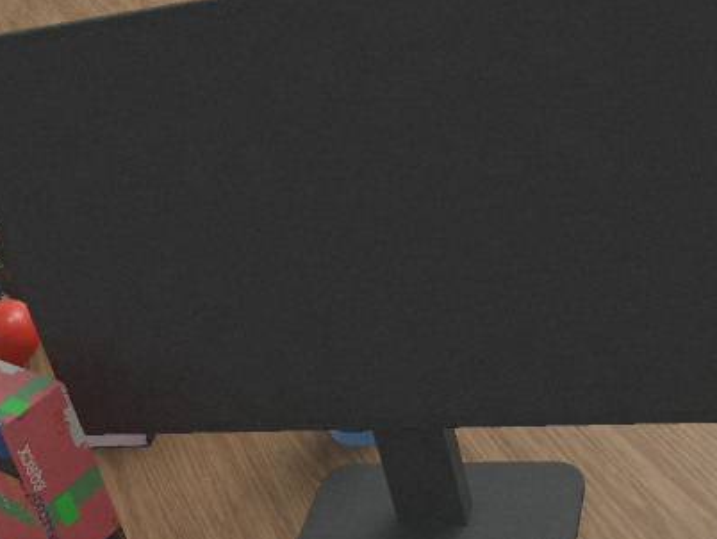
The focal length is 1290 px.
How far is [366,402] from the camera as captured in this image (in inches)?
37.84

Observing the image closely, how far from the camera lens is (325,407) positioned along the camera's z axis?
97.4 cm

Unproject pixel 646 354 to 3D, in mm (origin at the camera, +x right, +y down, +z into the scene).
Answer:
(190, 56, 879)

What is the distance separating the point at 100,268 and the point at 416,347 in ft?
0.795

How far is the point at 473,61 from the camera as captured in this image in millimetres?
798

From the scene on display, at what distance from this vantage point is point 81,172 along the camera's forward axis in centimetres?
91.6

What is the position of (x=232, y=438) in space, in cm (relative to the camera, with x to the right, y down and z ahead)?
(-11.7, 15.7, 120.4)

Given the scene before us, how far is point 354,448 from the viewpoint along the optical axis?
114.8 cm

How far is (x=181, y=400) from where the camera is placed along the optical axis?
39.67 inches

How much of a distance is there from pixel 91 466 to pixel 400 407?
9.23 inches

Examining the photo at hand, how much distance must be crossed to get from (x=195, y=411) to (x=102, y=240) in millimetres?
160

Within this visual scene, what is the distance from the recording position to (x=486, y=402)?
934 millimetres

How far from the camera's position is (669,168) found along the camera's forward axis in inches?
31.68
